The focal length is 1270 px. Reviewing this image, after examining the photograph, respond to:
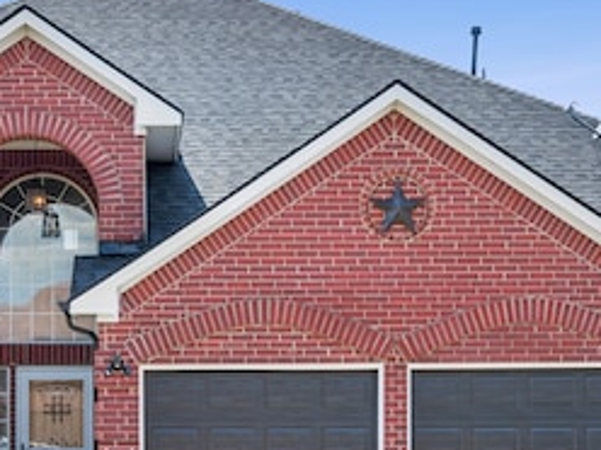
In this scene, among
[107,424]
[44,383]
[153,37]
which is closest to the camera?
[107,424]

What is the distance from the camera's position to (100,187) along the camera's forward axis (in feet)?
47.6

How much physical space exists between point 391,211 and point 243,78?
548cm

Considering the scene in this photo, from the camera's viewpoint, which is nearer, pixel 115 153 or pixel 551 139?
pixel 115 153

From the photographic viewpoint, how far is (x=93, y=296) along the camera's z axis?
1326 centimetres

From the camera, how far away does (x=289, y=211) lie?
13.7 metres

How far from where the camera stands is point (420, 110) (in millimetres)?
13708

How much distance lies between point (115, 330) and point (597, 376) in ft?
17.0

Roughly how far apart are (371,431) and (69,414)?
4277mm

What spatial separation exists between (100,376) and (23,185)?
12.3ft

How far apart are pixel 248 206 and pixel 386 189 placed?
1503 millimetres

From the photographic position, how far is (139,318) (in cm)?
1343

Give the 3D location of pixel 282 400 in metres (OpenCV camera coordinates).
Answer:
(-0.20, 1.88, 13.68)

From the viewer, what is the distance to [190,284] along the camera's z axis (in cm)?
1350

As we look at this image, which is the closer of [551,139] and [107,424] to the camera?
[107,424]

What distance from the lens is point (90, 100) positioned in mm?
14483

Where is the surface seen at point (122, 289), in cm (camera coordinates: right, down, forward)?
(-189, 68, 1336)

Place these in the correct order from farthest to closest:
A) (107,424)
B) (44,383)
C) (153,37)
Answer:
(153,37) > (44,383) > (107,424)

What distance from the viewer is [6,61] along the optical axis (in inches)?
567

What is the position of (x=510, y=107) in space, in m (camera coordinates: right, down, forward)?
(3.05, -1.73, 19.25)

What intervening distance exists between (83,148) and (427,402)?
4790 mm

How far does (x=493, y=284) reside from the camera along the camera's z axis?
45.6ft
